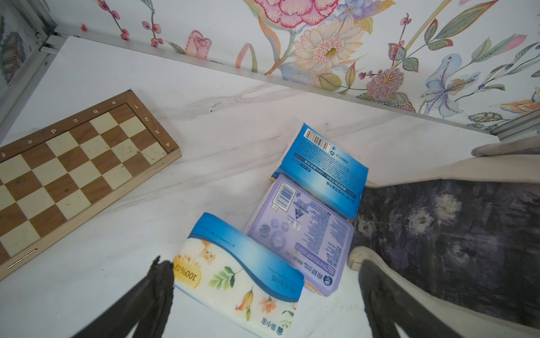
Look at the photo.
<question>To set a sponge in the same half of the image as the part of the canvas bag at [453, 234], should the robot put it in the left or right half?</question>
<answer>right</answer>
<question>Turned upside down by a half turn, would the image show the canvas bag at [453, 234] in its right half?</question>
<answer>no</answer>
